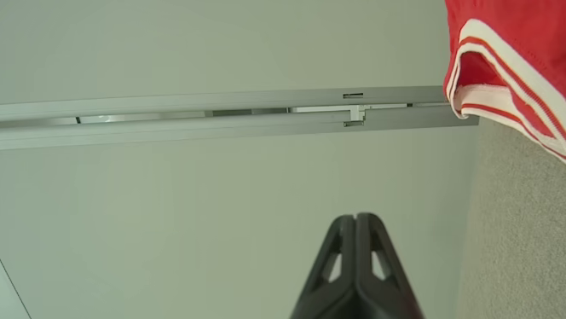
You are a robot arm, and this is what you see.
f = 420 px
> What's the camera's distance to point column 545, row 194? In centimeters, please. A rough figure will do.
Its depth is about 23 centimeters.
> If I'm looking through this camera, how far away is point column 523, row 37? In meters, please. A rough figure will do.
It's about 0.16 meters away.
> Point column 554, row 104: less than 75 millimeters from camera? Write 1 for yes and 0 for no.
0
